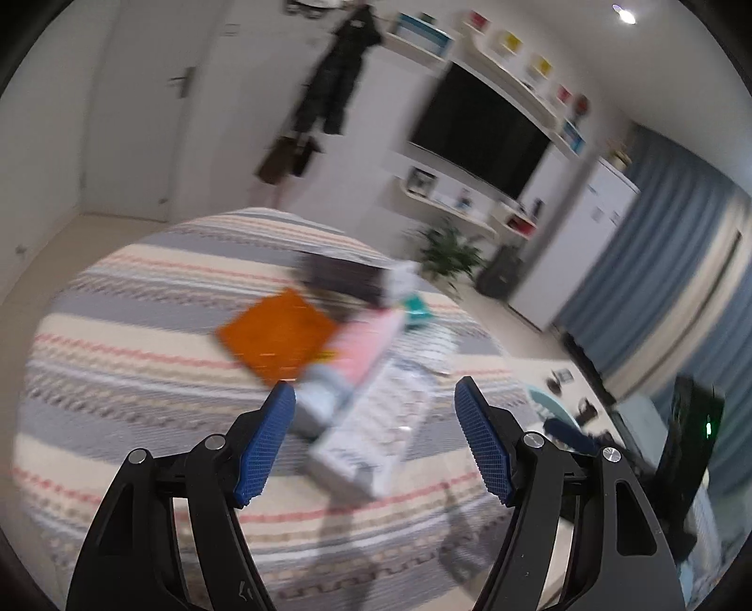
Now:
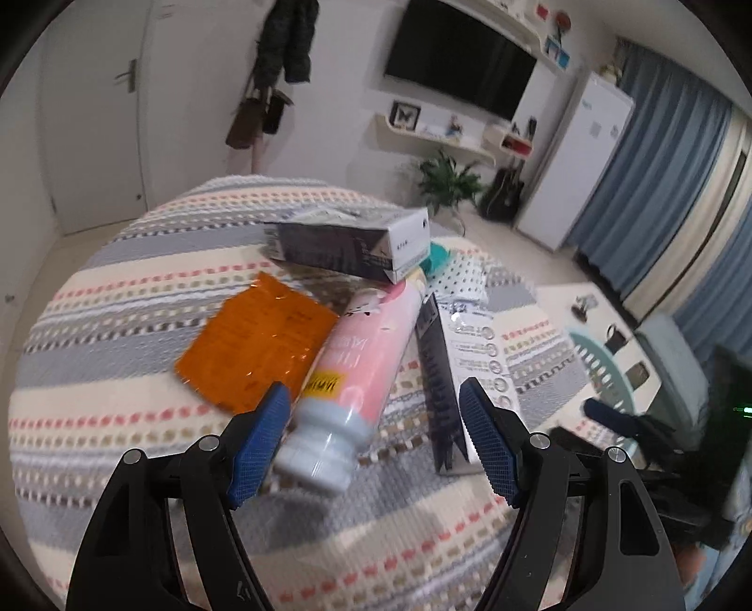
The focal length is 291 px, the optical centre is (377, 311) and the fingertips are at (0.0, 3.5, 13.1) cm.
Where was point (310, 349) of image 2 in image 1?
[315, 344]
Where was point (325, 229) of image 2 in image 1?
[344, 266]
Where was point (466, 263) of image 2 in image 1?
[444, 317]
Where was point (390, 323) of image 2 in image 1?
[376, 329]
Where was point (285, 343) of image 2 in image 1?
[298, 336]
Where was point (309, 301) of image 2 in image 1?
[319, 314]
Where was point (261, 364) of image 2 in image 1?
[279, 346]
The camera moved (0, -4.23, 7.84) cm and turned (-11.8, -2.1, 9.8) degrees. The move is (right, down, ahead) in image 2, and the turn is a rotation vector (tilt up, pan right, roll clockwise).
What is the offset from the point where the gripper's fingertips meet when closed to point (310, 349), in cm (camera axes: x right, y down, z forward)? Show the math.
Match in image 1: (315, 344)
Lens distortion: small
Corrected for the turn = (315, 344) rotated by (11.8, 2.1, -9.8) degrees = (328, 293)
Parallax in y = 293 - 349 = -56 px
Pixels from centre = 293 - 311 = -18 px
Depth = (focal length * move down - pixels from centre * move ahead) / parallax = (291 * (-4.23) - (-18) * 7.84) / (-56) = (-1230.93 - (-141.12)) / (-56) = -1089.81 / (-56) = 19.5 cm
Right of the camera = (x - centre x) * depth / focal length = (310 - 377) * 19.5 / 291 = -4.5 cm
Down from the camera = (y - centre y) * depth / focal length = (349 - 311) * 19.5 / 291 = 2.5 cm
Offset = (right, down, depth) - fingertips = (-4.5, 2.5, 19.5) - (0.0, 3.5, 13.1) = (-4.5, -1.0, 6.4) cm
Between the fingers? no
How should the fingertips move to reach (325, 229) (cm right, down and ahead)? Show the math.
Match in image 1: (344, 266)
Lens distortion: too large to triangulate
Estimated depth ≈ 19.3 cm
Right of the camera ≈ -3.6 cm
Down from the camera ≈ -5.6 cm
Offset = (right, down, depth) - fingertips = (-3.6, -5.6, 19.3) - (0.0, 3.5, 13.1) = (-3.6, -9.1, 6.2) cm
Between the fingers? no
